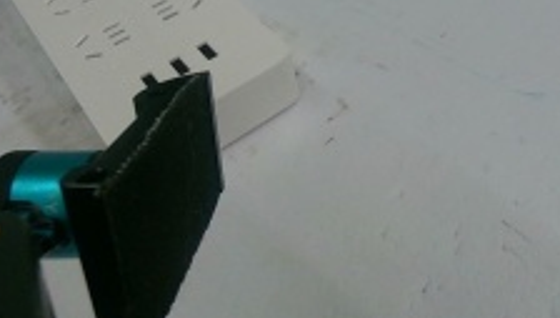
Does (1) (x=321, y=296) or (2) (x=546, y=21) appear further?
(2) (x=546, y=21)

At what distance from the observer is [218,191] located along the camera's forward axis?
0.401 ft

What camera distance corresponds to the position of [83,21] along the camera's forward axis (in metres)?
0.28

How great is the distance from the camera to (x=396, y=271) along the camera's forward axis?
202 millimetres

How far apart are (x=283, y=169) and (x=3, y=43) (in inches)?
7.44

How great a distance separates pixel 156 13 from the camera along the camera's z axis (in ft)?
0.89

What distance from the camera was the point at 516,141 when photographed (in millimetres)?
225

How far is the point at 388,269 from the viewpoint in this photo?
0.20 metres

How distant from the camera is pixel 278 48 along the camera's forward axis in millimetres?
242

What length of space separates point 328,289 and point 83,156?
131mm

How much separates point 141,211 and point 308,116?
17.6 cm

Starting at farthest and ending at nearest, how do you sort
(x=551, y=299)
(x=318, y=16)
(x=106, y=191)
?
1. (x=318, y=16)
2. (x=551, y=299)
3. (x=106, y=191)

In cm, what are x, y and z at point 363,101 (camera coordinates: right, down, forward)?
(4.0, -2.7, 25.5)

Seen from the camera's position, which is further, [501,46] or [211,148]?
[501,46]

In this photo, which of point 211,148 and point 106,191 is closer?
point 106,191

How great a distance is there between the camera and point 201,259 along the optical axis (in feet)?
0.73

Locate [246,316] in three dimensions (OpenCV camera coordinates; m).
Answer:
(-0.011, 0.057, 0.204)

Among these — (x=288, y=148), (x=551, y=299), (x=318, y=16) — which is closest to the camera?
(x=551, y=299)

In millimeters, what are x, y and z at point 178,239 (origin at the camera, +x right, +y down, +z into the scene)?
(-17, 14, 97)

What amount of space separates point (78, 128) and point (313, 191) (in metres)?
0.12

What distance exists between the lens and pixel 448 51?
26.4 cm

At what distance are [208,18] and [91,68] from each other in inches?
2.22

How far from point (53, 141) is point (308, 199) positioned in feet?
0.42
